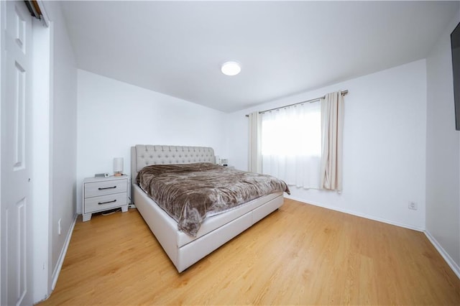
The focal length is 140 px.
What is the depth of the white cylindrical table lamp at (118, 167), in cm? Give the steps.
Opposite edges: (118, 157), (118, 175)
Real size ≈ 32.3 cm
Size in pixels = 175 − 157 = 18 px
Depth = focal length × real size ÷ size in pixels = 140 × 32.3 ÷ 18 = 251.2 cm
